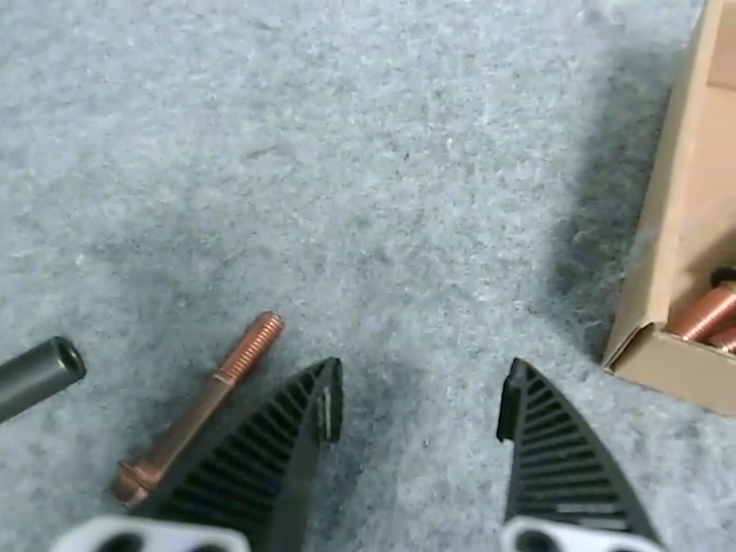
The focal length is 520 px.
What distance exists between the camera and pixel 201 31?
0.884 ft

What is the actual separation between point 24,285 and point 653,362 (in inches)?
8.67

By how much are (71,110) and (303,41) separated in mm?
115

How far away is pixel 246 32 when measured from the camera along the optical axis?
0.874ft

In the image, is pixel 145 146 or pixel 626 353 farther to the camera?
pixel 145 146

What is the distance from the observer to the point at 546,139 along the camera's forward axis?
0.710ft

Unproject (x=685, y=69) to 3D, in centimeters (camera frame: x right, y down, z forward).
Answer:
(11.5, -7.8, 19.6)

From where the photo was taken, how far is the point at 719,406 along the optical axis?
0.502ft

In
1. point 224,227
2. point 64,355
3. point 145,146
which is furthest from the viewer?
point 145,146

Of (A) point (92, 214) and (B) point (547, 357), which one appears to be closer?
(B) point (547, 357)

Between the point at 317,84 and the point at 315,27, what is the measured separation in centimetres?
4.3

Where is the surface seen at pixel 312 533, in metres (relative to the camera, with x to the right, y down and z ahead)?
(-0.020, 0.074, 0.149)

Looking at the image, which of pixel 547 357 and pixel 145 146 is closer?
pixel 547 357

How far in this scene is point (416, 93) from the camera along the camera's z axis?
236 millimetres

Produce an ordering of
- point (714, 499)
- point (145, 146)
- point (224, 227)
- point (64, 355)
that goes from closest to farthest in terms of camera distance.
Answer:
point (714, 499), point (64, 355), point (224, 227), point (145, 146)

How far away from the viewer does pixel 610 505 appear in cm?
8.2

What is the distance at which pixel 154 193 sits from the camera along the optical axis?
0.22 m

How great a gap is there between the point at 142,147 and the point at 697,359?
22.5 cm

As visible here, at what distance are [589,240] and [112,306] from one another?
0.18m

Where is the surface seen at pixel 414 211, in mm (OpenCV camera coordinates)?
(13, -25, 203)

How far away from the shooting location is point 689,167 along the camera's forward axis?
15.5 centimetres

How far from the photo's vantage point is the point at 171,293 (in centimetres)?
19.2

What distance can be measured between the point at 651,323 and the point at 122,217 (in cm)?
19.5
